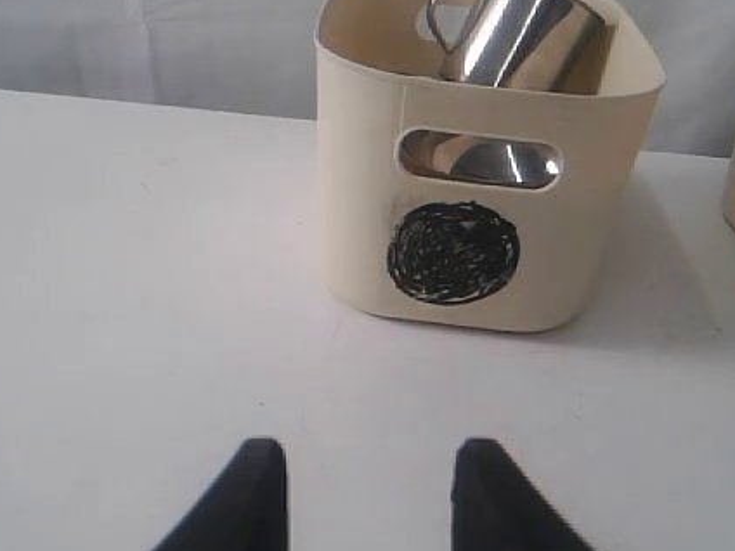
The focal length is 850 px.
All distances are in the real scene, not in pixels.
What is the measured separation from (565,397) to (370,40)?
11.39 inches

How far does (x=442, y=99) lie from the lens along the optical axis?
1.268ft

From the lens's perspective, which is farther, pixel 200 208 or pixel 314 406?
pixel 200 208

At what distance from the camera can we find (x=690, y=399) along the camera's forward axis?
1.449ft

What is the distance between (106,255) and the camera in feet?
1.67

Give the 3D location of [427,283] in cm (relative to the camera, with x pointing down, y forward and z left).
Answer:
(0.4, 45.0, -3.2)

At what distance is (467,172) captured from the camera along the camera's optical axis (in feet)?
1.40

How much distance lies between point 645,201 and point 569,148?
27.9 centimetres

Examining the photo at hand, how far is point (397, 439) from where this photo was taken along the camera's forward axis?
39.2 centimetres

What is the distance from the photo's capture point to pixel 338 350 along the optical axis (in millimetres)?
448

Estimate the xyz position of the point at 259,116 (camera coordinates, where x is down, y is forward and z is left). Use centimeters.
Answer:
(-13.5, 72.7, 9.3)

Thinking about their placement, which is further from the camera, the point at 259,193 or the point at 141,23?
the point at 141,23

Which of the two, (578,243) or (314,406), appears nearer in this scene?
(314,406)

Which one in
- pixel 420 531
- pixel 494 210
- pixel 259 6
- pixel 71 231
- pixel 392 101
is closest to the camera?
pixel 420 531

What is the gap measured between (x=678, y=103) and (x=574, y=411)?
16.63 inches

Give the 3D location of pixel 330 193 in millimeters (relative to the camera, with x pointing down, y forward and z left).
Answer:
(-43, 446, 20)

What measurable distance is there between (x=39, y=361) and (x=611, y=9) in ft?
1.31

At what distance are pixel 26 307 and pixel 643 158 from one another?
0.51m

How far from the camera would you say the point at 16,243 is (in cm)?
51.3

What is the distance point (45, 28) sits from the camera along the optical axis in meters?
0.74

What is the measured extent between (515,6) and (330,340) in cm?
23.9

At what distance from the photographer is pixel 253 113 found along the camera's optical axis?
775 millimetres

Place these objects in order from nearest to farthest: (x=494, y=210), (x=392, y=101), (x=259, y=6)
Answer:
(x=392, y=101)
(x=494, y=210)
(x=259, y=6)
